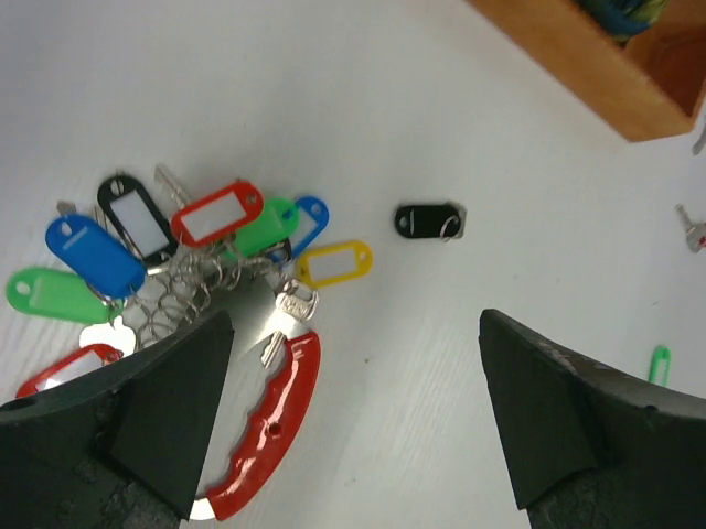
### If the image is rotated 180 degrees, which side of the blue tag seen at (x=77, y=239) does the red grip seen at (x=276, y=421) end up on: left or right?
Left

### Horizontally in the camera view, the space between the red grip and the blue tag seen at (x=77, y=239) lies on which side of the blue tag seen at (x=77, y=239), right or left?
Right

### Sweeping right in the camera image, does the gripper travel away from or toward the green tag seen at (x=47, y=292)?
Away from

